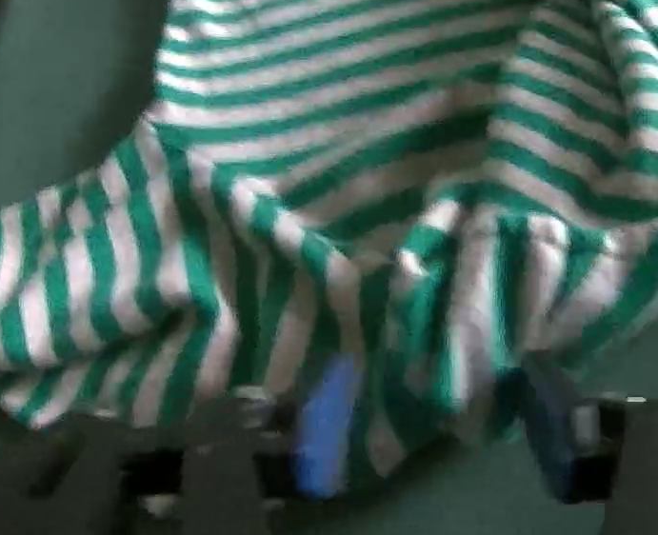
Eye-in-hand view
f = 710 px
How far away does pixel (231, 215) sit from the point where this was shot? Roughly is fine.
around 24 centimeters

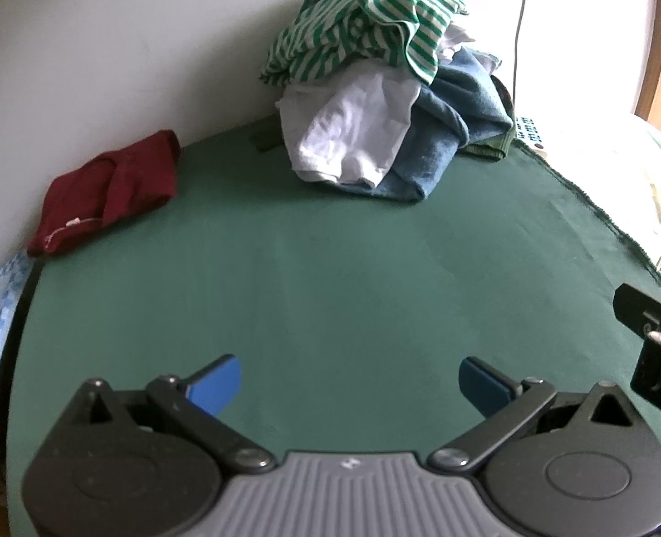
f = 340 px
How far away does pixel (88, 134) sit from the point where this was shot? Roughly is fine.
around 46 centimeters

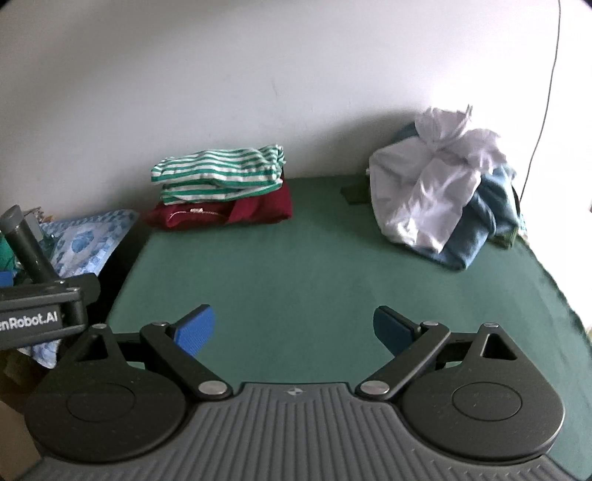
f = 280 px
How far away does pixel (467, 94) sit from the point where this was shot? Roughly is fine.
around 53 centimeters

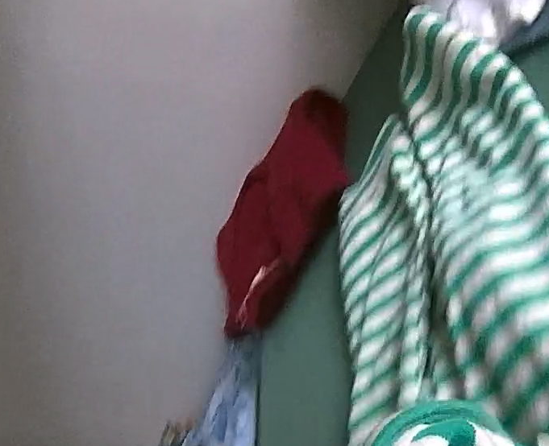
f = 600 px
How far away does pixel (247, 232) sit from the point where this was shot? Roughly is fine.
around 73 centimeters

